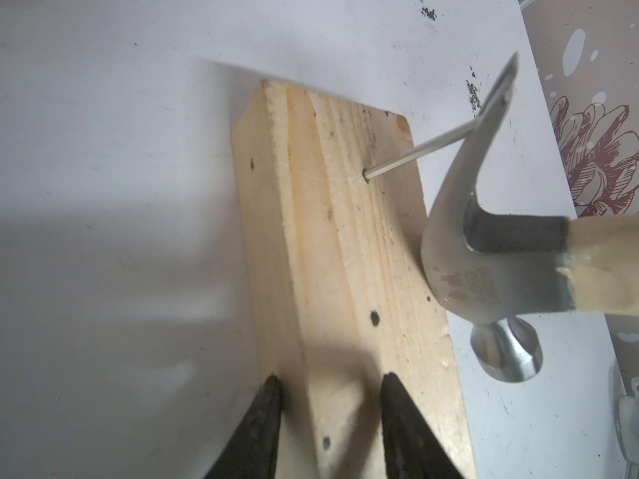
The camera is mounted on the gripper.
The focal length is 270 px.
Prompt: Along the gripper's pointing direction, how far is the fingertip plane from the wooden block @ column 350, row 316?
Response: 1.0 cm.

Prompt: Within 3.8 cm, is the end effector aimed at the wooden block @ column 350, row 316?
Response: Yep.

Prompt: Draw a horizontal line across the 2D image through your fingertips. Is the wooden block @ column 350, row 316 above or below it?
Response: Above.

